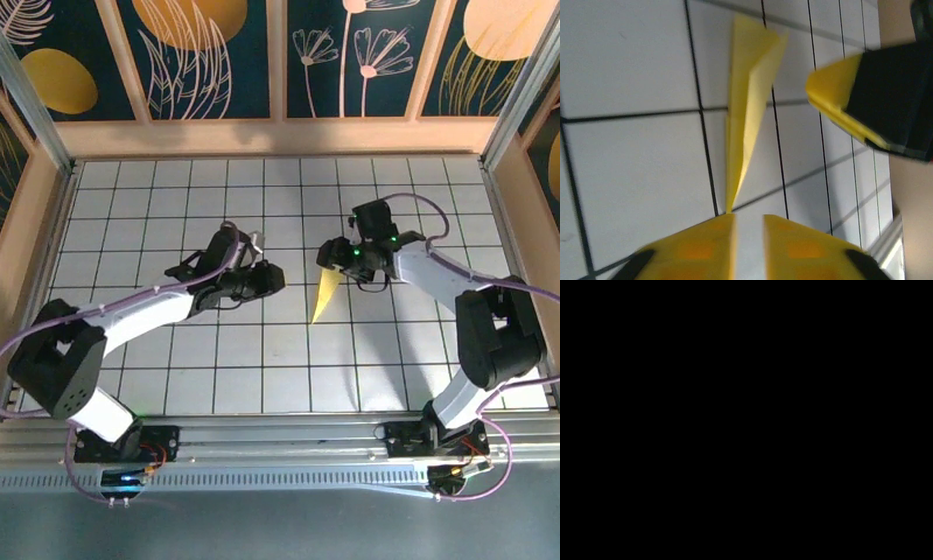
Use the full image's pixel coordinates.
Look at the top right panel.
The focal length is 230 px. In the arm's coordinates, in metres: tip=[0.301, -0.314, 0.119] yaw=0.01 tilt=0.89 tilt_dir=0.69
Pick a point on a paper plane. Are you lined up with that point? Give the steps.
Paper plane: pixel (747, 99)
Spot straight below the gripper: (647, 192)
Error right in the picture ≈ 0.096 m
Error up in the picture ≈ 0.084 m
Picture right, in the arm's axes = (cos(yaw), sin(yaw)) = (cos(0.01), sin(0.01)) = (1.000, 0.010)
Picture up, in the arm's axes = (-sin(yaw), cos(yaw)) = (-0.010, 1.000)
Move = error right × picture right + error up × picture up = 0.096 × (1.000, 0.010) + 0.084 × (-0.010, 1.000) = (0.095, 0.085) m
Target = tip + move = (0.301, -0.314) + (0.095, 0.085) = (0.396, -0.229) m
Distance to move = √(0.095² + 0.085²) = 0.127 m
Lined up (within 0.02 m)? 0.127 ≥ 0.02, so no
